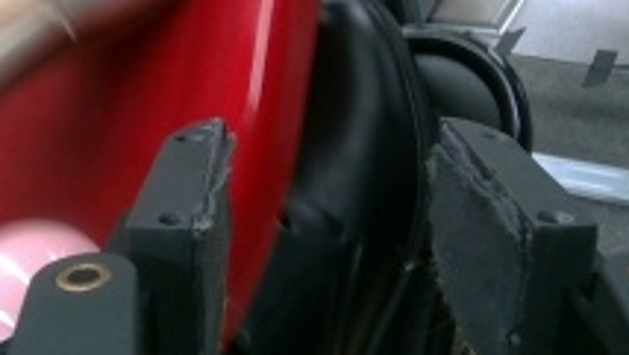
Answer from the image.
- If you measured from the camera, would the point @ <277, 7> or the point @ <357, 154> be closer? Answer in a sentence.
- I'd say the point @ <277, 7>.
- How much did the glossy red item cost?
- The photo doesn't show what the red item cost, so I can't tell.
- Need to know the nearer one: pixel <298, 200> or pixel <507, 45>. Tell me briefly.
- Pixel <298, 200>, it seems.
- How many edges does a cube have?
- A cube has 12 edges.
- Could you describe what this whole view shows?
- Two dark gripper jaws reach into the view from below, with a large glossy red surface on the left and shiny black rounded objects behind them. A smooth pink object peeks in at the lower left. Grey flooring with pieces of dark tape is visible at the upper right.
- How far would I have to move to get from the point @ <357, 154> to the point @ <277, 7> in a straight line (centimeters)? Tell me briefly.
- Around 15.1 cm.
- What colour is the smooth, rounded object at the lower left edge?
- It is pink.
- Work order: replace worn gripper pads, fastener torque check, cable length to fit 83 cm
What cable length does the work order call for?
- The work order calls for a cable length of 83 cm.
